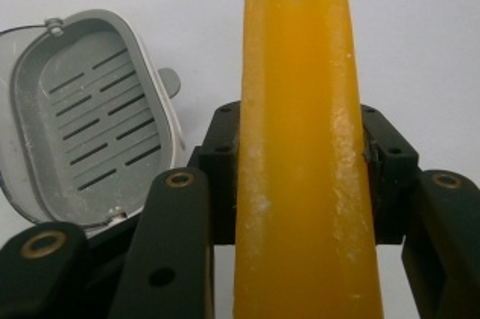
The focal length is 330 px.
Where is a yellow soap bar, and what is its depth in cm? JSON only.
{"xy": [306, 252], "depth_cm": 7.3}
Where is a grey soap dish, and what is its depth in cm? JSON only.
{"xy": [82, 137], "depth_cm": 19.0}
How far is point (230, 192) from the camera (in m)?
0.084
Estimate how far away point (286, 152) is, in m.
0.082
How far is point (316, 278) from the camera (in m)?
0.072
